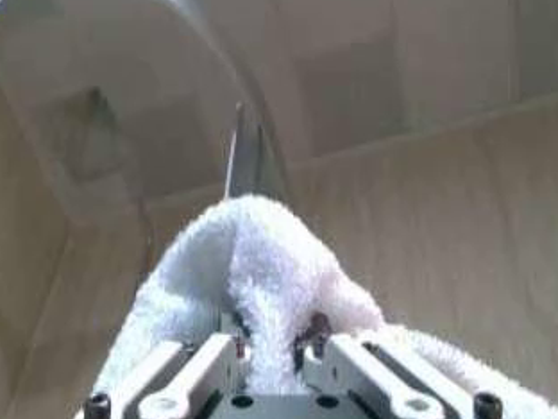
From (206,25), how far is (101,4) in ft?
1.768

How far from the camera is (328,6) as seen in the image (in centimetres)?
165.4

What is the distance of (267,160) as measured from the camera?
4.412ft

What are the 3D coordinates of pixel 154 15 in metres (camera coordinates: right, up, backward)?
(-0.359, 0.422, -1.637)

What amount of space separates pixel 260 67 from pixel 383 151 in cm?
45.0

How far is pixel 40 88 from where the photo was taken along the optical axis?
177.7 cm

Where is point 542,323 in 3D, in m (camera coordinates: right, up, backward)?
(0.607, -0.192, -1.406)

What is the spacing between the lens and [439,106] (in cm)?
181.7

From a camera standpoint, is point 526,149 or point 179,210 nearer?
point 526,149

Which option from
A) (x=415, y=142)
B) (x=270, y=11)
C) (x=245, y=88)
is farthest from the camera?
(x=415, y=142)

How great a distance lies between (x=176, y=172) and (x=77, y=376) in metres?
0.578

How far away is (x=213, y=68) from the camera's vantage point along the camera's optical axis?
171.3 cm

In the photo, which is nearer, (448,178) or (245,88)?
(245,88)

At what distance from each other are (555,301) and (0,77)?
162.8cm

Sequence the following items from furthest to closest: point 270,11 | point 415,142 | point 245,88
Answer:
point 415,142, point 270,11, point 245,88

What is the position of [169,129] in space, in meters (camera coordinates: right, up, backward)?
(-0.355, 0.195, -1.857)

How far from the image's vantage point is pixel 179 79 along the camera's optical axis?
5.781 ft

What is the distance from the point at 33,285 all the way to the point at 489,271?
52.75 inches

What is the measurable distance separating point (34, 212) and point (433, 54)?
1.311m

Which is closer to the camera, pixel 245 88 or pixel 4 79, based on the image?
pixel 245 88

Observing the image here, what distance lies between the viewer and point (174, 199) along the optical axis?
6.568 feet

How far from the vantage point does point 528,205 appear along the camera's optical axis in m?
1.611

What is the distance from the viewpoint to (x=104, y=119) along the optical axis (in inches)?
58.69
